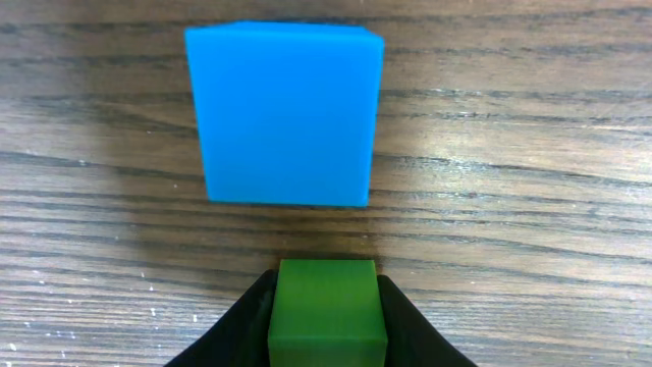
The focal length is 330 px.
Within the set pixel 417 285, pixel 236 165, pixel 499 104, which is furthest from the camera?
pixel 417 285

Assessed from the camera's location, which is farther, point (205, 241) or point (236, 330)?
point (205, 241)

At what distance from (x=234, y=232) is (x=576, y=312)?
108mm

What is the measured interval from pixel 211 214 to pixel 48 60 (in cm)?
4.8

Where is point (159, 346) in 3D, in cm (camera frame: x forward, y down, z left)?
(11.2, 5.4, 5.6)

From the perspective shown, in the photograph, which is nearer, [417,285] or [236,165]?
[236,165]

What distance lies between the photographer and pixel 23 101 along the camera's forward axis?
0.242ft

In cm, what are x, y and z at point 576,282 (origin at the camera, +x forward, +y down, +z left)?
(9.9, 2.9, -7.5)

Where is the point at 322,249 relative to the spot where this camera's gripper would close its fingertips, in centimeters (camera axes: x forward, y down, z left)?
(-0.7, -1.3, 0.1)

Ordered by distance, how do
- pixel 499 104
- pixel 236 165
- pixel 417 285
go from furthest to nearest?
pixel 417 285
pixel 499 104
pixel 236 165

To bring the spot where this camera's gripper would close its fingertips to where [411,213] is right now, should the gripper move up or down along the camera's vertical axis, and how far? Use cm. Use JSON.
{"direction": "up", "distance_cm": 2.4}

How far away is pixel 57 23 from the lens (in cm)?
6.7

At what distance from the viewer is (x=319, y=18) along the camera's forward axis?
66 millimetres

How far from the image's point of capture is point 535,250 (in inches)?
3.66

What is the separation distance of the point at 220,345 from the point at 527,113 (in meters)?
0.08

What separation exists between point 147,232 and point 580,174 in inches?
4.44

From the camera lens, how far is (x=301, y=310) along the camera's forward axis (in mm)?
77

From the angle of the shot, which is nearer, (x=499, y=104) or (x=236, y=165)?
(x=236, y=165)

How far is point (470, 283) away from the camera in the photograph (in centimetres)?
9.9

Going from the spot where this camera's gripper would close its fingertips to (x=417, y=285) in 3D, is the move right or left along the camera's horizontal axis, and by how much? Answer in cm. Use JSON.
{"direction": "right", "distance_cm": 2.7}

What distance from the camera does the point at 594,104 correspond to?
0.242ft

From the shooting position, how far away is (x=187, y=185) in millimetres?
83

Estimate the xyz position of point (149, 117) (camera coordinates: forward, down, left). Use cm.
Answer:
(7.5, -1.6, 4.0)

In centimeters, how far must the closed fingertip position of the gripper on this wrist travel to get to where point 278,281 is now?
1.9

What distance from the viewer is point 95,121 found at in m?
0.08

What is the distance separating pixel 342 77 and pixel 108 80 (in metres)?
0.06

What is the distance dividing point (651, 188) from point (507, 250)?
1.45 inches
